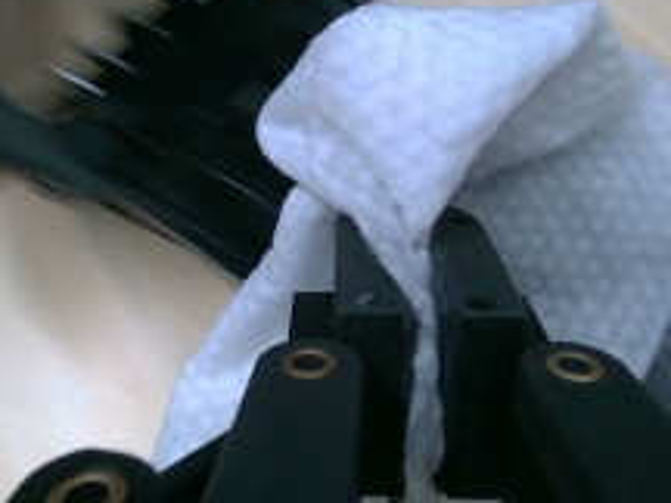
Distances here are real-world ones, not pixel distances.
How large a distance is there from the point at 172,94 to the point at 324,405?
100 millimetres

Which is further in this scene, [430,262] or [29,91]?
[29,91]

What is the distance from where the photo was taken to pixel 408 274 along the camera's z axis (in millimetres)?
89

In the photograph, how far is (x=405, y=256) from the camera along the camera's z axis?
90 millimetres

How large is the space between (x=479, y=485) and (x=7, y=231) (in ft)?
0.445

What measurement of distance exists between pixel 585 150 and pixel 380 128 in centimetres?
3.6

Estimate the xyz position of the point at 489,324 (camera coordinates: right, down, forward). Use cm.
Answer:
(1.6, 0.8, 7.1)

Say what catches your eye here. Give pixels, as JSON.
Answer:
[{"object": "white wet wipe", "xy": [517, 128]}]

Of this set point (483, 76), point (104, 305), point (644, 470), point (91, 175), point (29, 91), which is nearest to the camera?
point (644, 470)

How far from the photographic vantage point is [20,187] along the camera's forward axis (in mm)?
173

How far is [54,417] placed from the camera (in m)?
0.145

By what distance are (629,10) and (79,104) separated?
0.147 metres

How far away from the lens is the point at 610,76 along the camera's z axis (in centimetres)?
9.7

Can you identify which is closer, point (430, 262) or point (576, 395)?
point (576, 395)

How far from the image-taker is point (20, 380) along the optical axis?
0.489 ft

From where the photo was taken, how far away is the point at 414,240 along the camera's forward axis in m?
0.090

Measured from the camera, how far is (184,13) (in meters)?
0.151

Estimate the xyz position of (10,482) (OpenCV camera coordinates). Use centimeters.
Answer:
(-6.6, 4.7, 13.9)
